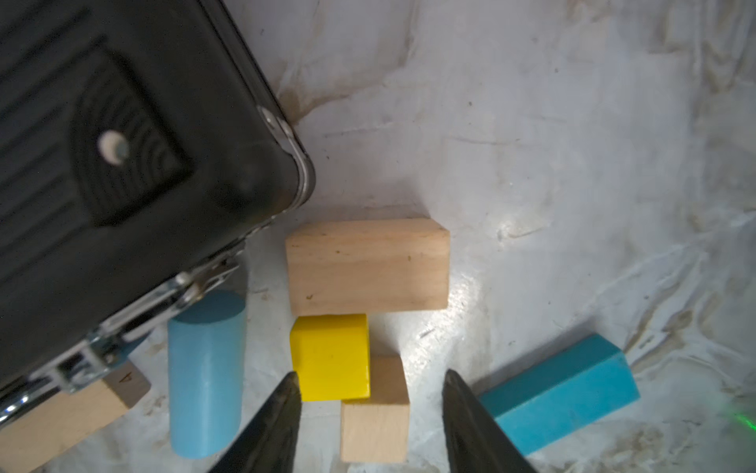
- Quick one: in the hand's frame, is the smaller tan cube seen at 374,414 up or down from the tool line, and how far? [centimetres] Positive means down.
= 2.4
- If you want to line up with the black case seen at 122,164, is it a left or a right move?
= left
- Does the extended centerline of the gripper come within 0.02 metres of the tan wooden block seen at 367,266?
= No
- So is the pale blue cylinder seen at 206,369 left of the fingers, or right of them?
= left
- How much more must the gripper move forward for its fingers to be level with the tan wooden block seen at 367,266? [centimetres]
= 2.0
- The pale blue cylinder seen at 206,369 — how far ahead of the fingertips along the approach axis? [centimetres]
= 1.1
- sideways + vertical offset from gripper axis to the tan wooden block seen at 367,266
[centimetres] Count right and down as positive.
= (-0.2, -3.5)
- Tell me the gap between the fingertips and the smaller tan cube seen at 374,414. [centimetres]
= 2.4
